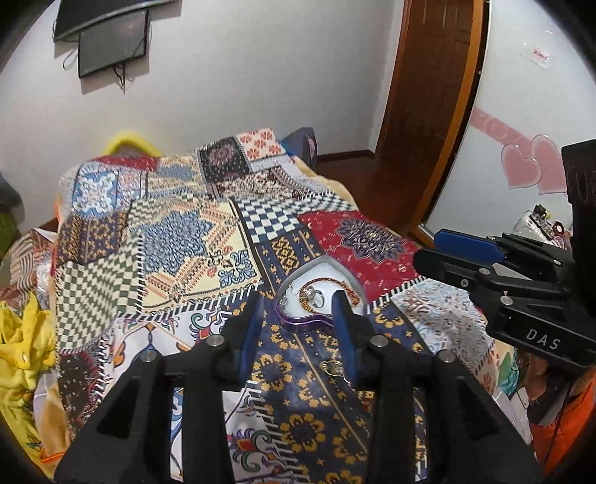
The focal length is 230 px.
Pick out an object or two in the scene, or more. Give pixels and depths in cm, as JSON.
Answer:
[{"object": "wooden door", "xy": [428, 112], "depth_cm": 138.7}]

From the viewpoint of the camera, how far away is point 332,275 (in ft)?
0.91

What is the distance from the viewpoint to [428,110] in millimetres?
1385

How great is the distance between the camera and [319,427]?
0.523 feet

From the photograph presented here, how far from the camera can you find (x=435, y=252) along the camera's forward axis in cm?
11.9

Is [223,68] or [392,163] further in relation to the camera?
[392,163]

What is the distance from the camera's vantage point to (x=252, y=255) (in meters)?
0.32

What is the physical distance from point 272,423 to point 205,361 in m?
0.16

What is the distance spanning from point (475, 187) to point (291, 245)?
1059 millimetres

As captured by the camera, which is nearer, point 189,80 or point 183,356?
point 183,356

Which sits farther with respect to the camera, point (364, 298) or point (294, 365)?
point (364, 298)

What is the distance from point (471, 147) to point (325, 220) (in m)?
0.98

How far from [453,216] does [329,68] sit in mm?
1306

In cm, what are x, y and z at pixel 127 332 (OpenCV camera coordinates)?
(-19.4, 10.4, 19.0)

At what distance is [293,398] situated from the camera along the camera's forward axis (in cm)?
18.5

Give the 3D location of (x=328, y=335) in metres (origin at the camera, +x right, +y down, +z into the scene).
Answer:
(0.033, 0.106, 0.238)

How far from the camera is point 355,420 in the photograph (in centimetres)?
16.2

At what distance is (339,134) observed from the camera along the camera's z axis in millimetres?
1814
